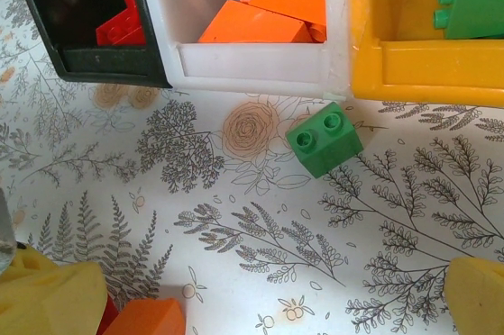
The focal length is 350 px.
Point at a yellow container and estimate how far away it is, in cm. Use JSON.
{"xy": [404, 59], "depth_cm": 15.8}
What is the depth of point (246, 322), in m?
0.183
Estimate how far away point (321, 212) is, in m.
0.190
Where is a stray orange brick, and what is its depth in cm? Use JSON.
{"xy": [147, 331], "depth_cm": 17.3}
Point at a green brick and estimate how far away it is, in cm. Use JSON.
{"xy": [325, 140], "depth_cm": 17.3}
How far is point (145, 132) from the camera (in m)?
0.265
